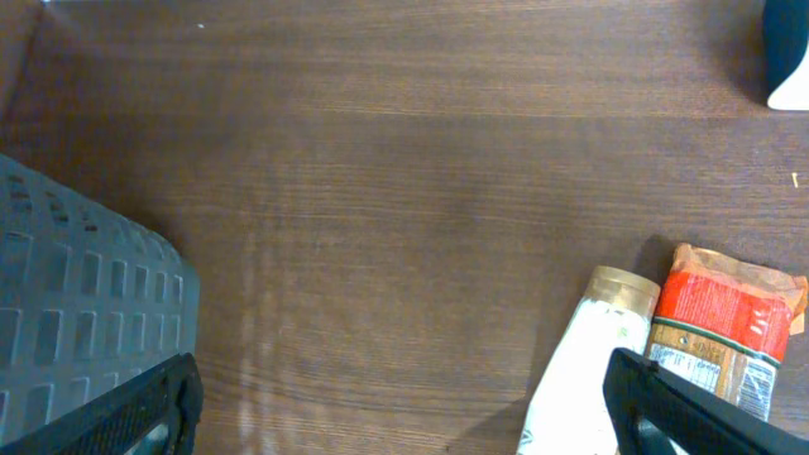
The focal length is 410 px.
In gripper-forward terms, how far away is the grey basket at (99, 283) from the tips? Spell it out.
Thirteen centimetres
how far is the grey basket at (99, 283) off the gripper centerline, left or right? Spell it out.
Eighteen centimetres left
